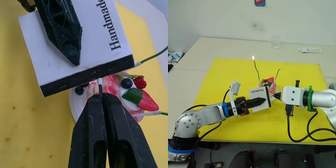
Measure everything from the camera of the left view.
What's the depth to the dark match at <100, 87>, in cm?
11.0
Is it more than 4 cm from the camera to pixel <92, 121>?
yes
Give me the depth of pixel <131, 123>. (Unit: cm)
6.7
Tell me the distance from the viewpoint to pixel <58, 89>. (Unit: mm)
113
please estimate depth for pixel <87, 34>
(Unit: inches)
4.2
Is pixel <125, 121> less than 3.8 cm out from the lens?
no
